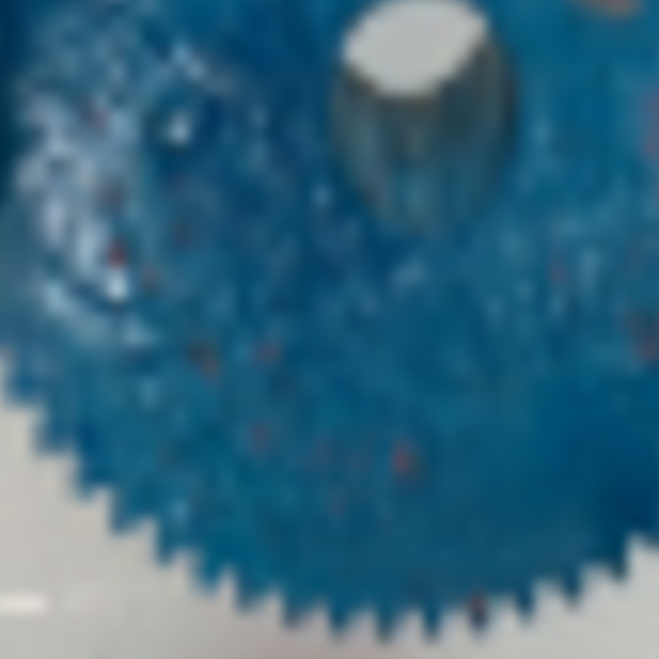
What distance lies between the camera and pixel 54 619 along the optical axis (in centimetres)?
31.1

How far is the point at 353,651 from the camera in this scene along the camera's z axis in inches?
12.41

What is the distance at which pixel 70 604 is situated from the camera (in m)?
0.31

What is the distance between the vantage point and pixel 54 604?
309 millimetres

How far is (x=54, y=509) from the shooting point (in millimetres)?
298

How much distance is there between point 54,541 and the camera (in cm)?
30.2
